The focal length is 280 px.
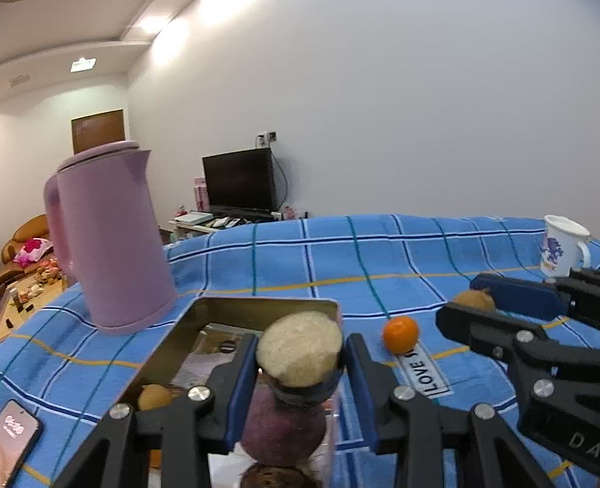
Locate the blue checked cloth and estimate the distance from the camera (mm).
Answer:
(355,257), 402 mm

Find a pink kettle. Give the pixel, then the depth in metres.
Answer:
(108, 235), 0.258 metres

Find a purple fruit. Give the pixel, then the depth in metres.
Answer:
[283, 430], 0.109 metres

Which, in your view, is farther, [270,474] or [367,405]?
[270,474]

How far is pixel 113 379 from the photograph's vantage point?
203 millimetres

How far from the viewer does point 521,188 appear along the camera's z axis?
996mm

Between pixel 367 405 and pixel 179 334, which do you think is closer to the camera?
pixel 367 405

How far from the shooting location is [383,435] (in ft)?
0.196

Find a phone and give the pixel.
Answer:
(1, 455)

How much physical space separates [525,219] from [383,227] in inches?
13.82

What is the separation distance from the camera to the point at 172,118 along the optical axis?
101.08 inches

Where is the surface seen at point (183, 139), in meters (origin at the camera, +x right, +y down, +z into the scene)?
(-1.194, -1.110, 2.522)

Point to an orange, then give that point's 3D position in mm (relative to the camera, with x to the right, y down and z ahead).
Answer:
(401,334), at (92, 80, 225)

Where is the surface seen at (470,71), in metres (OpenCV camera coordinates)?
(0.830, -0.888, 0.971)

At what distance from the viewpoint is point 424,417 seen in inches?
2.35

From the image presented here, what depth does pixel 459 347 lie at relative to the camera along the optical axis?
0.226 m

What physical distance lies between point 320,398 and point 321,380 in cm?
1.9

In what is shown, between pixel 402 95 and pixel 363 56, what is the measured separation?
33.7cm

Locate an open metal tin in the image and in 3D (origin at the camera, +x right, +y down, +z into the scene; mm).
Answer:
(265, 302), at (-33, 56, 260)

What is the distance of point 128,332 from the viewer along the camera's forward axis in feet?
0.930

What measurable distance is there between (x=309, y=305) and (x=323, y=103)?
158.6cm

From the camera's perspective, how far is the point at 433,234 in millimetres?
420
